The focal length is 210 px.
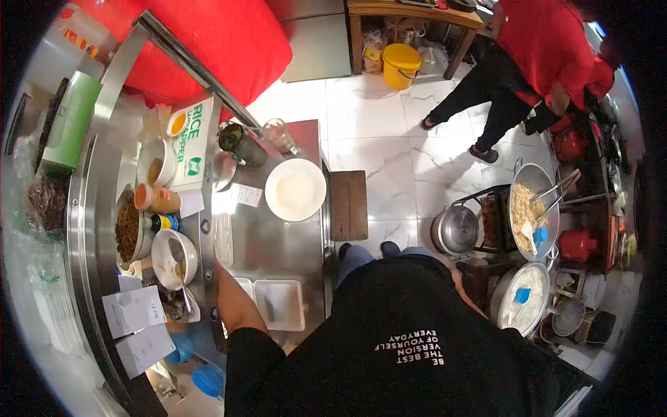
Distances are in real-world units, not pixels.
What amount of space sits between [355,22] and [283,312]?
1.62 meters

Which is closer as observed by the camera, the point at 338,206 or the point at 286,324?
the point at 286,324

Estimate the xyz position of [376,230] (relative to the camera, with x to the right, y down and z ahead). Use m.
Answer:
(0.354, 0.168, 1.427)

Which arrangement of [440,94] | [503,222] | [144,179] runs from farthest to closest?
[440,94], [503,222], [144,179]

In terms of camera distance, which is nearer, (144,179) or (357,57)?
(144,179)

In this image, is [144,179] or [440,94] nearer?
[144,179]

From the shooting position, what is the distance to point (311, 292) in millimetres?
642

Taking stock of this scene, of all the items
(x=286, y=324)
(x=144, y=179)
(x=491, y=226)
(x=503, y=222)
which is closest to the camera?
(x=144, y=179)

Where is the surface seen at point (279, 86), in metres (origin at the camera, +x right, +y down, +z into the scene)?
(-0.389, -1.036, 1.623)

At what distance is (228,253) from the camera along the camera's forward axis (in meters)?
0.68

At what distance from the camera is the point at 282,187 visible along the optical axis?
68.0cm

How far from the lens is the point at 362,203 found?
1.17 m

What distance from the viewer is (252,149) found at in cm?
68.9

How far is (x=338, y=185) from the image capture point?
3.865ft

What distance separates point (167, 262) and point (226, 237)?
0.999ft

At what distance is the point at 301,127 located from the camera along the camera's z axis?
41.26 inches

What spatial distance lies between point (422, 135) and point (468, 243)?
33.21 inches

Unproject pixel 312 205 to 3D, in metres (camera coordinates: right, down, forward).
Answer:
(-0.038, -0.001, 0.679)

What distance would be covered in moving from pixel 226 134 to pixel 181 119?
0.498ft

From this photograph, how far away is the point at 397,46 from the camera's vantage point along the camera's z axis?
1225 millimetres

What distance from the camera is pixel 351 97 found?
5.068 feet

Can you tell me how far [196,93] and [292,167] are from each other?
1.262 feet

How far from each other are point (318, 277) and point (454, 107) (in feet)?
4.32
